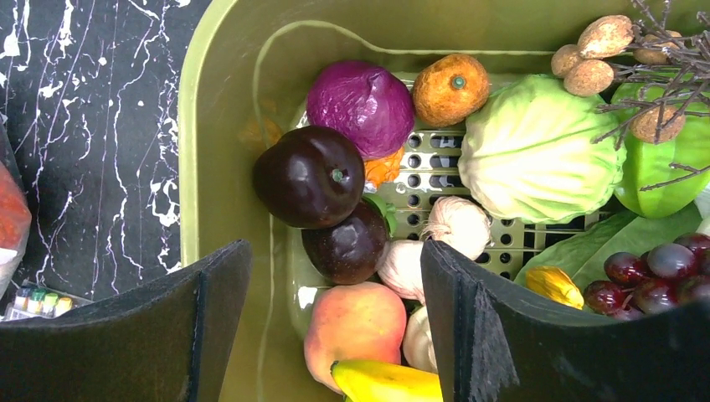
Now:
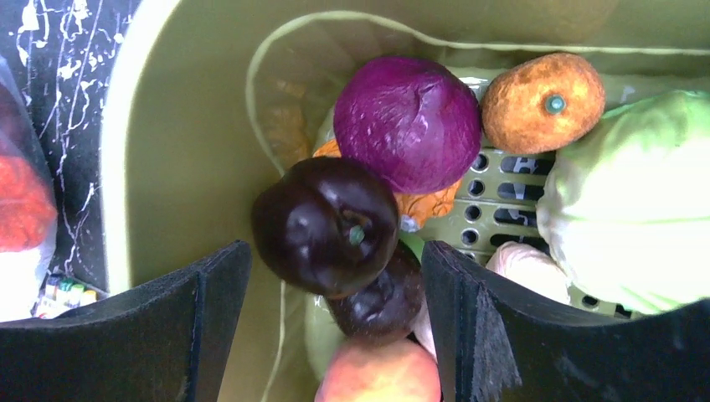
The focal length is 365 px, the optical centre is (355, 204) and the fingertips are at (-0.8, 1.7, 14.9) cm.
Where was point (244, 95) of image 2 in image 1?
[251, 81]
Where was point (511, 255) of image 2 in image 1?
[445, 203]
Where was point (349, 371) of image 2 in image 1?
[333, 305]
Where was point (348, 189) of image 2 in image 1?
[330, 143]
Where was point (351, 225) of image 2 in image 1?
[333, 168]
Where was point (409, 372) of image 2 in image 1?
[379, 298]
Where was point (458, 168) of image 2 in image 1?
[400, 134]
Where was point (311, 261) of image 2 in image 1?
[307, 191]
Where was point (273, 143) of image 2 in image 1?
[265, 126]
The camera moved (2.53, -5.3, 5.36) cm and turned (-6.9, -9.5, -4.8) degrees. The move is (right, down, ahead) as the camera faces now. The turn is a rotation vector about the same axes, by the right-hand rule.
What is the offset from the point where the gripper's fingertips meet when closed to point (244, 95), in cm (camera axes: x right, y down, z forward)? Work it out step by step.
In image 1: (251, 81)
Lens distortion: small
Without the rotation = (251, 81) rotated by (6.9, 9.5, 4.8) degrees = (323, 28)
Disparity in x = 323 - 244 = 79 px
Pixels from centre = 323 - 355 = -32 px
Depth = (focal length · move right - pixels from centre · move ahead) / disparity = (365 · 2.53 - (-32) · 5.36) / 79 = (923.45 - (-171.52)) / 79 = 1094.97 / 79 = 13.9 cm
Right of the camera = (x - centre x) · depth / focal length = (244 - 355) · 13.9 / 365 = -4.2 cm
Down from the camera = (y - centre y) · depth / focal length = (95 - 204) · 13.9 / 365 = -4.2 cm
Offset = (right, down, depth) - fingertips = (-4.2, -4.2, 13.9) - (-0.8, 1.7, 14.9) = (-3.4, -5.9, -1.0) cm
Would closing now pinch that exact spot? no
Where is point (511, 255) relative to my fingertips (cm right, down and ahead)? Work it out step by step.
In image 1: (445, 203)
Lens distortion: small
Without the rotation = (445, 203) rotated by (6.9, 9.5, 4.8) degrees = (515, 168)
Disparity in y = 168 - 255 = -87 px
Pixels from centre = 168 - 204 = -36 px
Depth = (focal length · move down - pixels from centre · move ahead) / disparity = (365 · (-5.3) - (-36) · 5.36) / (-87) = (-1934.5 - (-192.96)) / (-87) = -1741.54 / (-87) = 20.0 cm
Right of the camera ≈ 8.7 cm
Down from the camera ≈ 2.8 cm
Offset = (right, down, depth) - fingertips = (8.7, 2.8, 20.0) - (-0.8, 1.7, 14.9) = (9.5, 1.1, 5.1) cm
Would closing now pinch that exact spot? no
